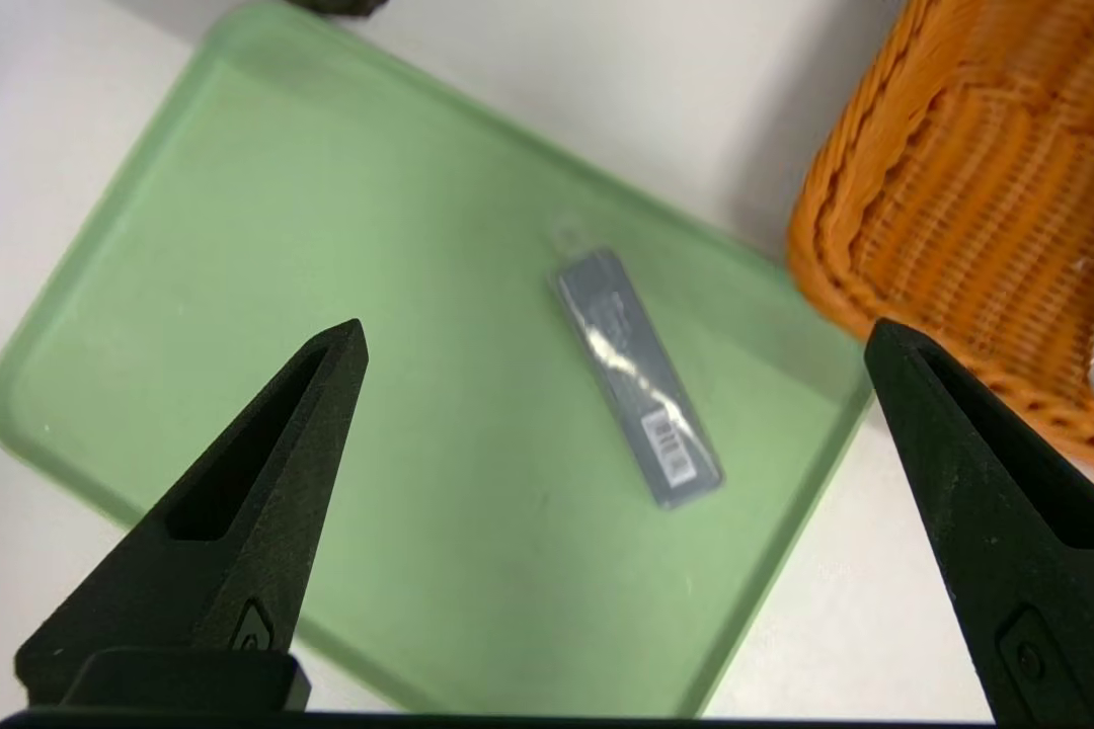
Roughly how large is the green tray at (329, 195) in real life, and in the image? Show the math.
Actual span ~ 38.8 cm
Edge pixels: (94, 213), (768, 584)
Span in pixels = sqrt((768 - 94)**2 + (584 - 213)**2) = 769 px
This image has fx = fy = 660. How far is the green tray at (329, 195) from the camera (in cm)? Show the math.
Distance = focal length * actual span / span in pixels = 660 * 38.8 / 769 = 33.3 cm
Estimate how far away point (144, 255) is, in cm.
34.1
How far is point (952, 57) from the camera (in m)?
0.301
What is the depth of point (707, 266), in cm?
32.5
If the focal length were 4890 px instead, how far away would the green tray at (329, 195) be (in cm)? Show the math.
Distance = focal length * actual span / span in pixels = 4890 * 38.8 / 769 = 246.7 cm
